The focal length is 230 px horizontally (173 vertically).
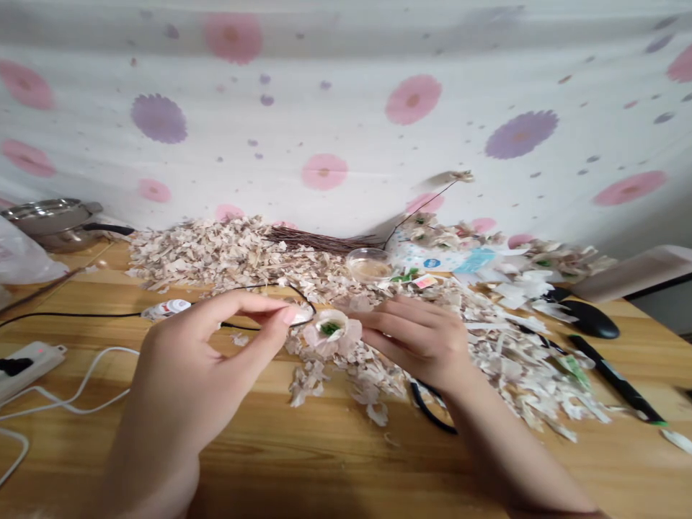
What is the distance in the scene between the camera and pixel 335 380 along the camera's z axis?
350 mm

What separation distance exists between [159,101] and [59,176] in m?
0.351

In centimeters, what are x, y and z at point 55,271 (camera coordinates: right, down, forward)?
(-60.3, 3.5, 33.9)

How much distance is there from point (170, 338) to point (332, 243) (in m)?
0.510

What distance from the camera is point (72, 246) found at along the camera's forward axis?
1.284 ft

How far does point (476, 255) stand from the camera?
22.49 inches

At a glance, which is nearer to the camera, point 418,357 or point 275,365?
point 418,357

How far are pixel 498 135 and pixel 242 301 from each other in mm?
550

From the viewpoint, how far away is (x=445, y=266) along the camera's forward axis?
1.950ft

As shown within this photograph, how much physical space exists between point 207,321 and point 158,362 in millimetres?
29

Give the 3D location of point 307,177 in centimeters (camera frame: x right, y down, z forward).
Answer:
(-8.2, -22.4, 45.9)

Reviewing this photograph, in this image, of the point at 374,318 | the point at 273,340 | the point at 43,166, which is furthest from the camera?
the point at 43,166

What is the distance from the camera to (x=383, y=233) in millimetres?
639

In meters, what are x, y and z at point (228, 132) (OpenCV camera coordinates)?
(-0.205, -0.298, 0.355)

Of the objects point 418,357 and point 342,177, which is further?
point 342,177

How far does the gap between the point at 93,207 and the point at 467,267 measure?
2.915ft

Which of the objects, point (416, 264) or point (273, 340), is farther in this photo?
point (416, 264)

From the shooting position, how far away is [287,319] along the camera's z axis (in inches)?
5.38

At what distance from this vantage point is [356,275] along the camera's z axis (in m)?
0.515

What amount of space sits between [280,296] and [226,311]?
344mm

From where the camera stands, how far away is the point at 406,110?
1.270ft

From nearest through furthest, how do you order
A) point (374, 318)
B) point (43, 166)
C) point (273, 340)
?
point (273, 340)
point (374, 318)
point (43, 166)

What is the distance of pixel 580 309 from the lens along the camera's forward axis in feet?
2.057
